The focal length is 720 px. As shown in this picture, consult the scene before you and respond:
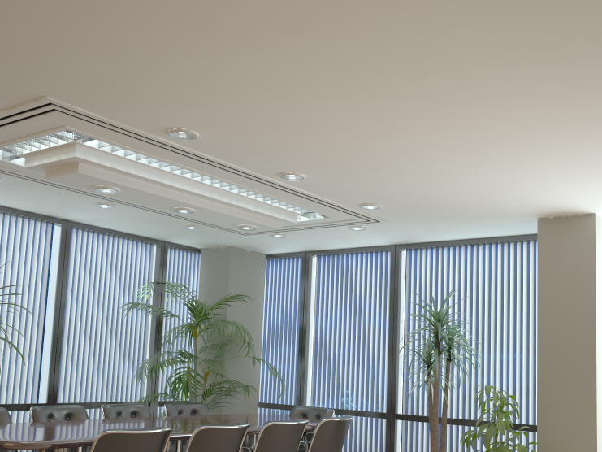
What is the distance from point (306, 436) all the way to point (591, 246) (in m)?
3.61

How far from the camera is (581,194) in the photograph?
6.67 m

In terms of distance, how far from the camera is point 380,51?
3.91 meters

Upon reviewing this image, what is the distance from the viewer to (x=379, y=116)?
488 centimetres

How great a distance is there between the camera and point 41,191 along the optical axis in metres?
7.53

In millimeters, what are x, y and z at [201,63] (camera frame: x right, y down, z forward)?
(-569, -920, 4174)

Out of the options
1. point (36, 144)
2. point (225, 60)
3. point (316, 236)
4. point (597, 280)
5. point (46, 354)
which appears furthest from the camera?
point (316, 236)

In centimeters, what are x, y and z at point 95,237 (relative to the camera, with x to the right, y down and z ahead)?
(-270, 16, 947)

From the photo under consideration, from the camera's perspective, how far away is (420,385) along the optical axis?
8.44 m

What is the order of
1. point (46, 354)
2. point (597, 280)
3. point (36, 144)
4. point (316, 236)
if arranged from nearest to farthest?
point (36, 144), point (597, 280), point (46, 354), point (316, 236)

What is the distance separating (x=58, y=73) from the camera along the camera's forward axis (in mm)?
4415

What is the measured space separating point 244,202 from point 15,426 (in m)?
3.01

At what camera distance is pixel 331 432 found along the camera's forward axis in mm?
6990

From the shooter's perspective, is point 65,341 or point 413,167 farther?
point 65,341

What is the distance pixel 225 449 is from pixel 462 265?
181 inches

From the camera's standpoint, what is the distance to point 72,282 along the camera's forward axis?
9.18 m

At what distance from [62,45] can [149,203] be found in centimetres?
310

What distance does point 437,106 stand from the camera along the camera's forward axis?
465 centimetres

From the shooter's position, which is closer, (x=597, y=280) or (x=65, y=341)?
(x=597, y=280)

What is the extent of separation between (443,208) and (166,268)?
4.48 m

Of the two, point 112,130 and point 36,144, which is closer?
point 112,130

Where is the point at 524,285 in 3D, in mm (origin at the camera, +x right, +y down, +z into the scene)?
(2723, 729, 8662)

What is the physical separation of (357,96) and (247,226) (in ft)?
11.5
